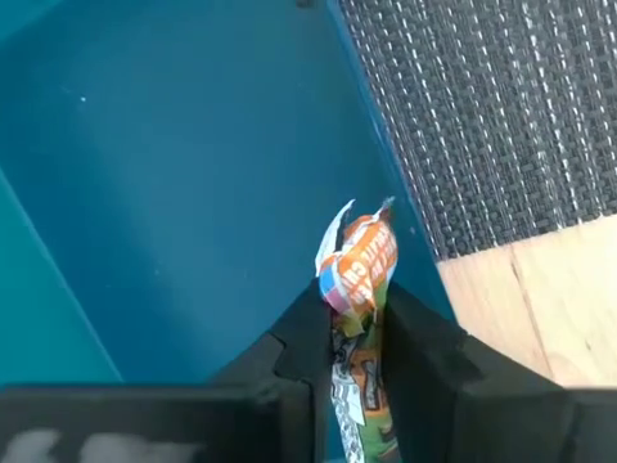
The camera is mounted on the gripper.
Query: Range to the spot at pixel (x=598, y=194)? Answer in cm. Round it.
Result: ~14 cm
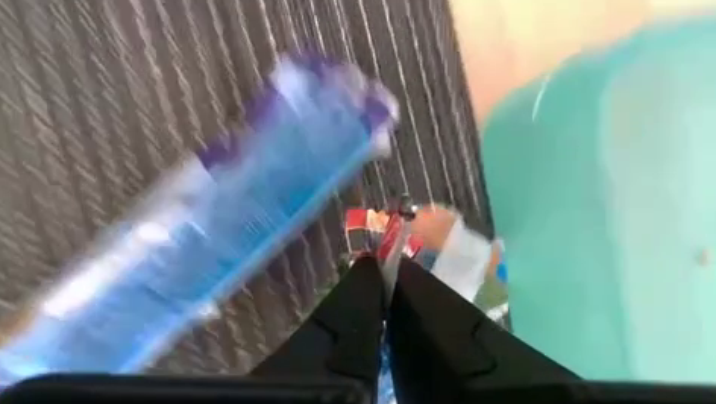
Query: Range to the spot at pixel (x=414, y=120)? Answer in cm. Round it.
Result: ~16 cm
